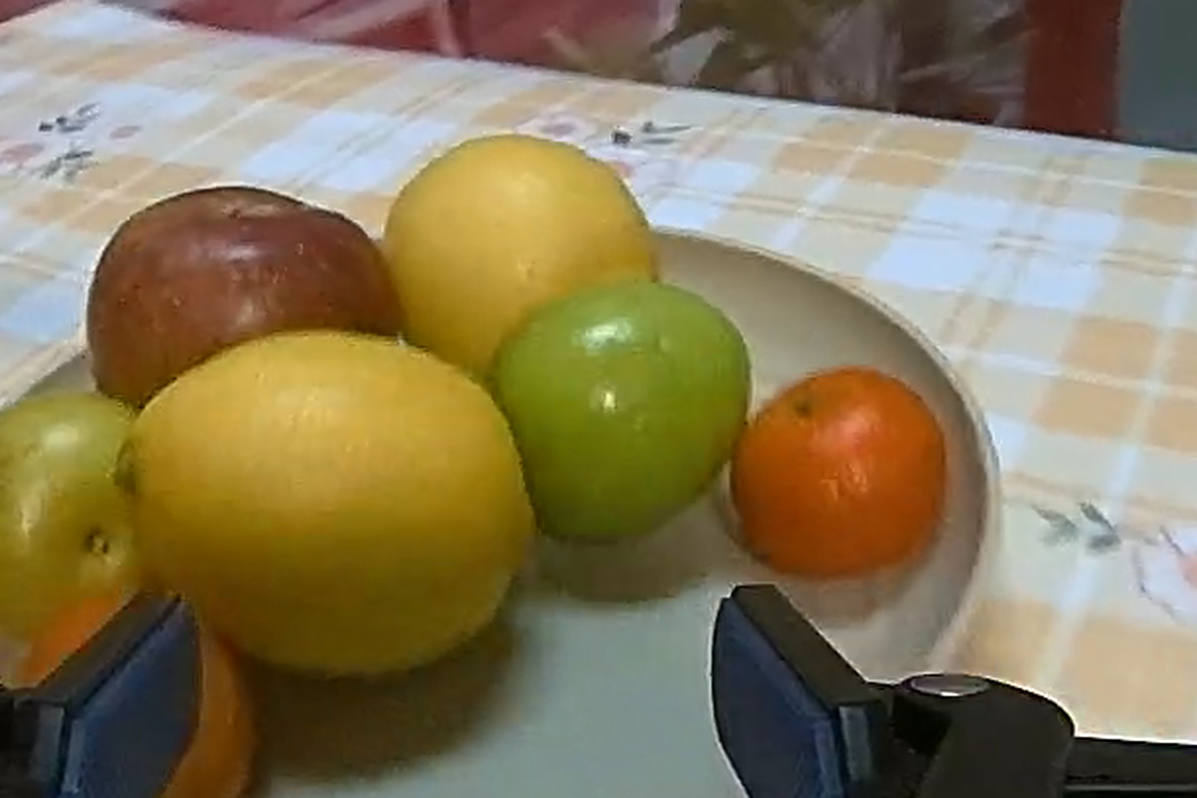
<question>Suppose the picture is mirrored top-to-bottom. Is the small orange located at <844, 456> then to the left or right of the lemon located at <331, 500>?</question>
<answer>Right</answer>
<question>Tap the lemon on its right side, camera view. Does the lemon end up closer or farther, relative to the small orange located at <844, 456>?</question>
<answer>Farther</answer>
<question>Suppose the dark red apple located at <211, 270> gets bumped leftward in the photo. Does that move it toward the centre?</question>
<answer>No</answer>
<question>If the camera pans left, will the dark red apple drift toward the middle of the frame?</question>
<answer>Yes</answer>
